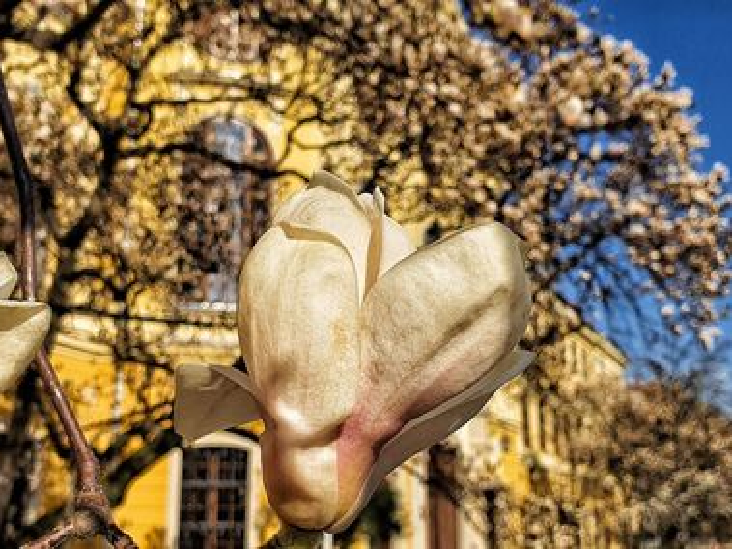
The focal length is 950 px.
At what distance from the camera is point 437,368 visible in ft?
1.48

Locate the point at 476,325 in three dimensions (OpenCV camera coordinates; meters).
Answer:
(0.05, 0.02, 0.45)

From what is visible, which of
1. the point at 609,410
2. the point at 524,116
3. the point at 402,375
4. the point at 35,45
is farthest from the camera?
the point at 609,410

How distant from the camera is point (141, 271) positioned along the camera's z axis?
7353 mm

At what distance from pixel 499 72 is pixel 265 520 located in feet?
28.2

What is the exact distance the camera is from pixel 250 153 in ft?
38.6

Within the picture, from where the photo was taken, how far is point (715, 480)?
1954 cm

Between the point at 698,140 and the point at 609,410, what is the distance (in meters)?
12.3

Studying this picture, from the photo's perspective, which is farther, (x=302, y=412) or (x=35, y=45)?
(x=35, y=45)

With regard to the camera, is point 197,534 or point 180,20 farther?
point 197,534

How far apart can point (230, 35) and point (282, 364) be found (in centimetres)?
735

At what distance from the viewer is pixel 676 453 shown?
1830 centimetres

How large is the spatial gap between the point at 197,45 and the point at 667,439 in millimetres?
13990

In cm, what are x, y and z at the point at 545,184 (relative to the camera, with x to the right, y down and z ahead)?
(114, -57, 602)

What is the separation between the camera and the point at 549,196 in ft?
20.1

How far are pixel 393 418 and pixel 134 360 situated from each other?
20.6ft

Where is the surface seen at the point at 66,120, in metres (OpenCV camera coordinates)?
(-2.81, -1.44, 9.17)

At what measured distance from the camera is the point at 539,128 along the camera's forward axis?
5.72 m

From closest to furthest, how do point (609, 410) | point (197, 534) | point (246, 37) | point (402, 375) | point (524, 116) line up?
1. point (402, 375)
2. point (524, 116)
3. point (246, 37)
4. point (197, 534)
5. point (609, 410)

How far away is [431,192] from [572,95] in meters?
1.38

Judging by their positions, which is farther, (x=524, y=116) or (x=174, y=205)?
(x=174, y=205)

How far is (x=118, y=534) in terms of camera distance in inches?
16.1

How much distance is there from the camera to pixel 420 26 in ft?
20.4
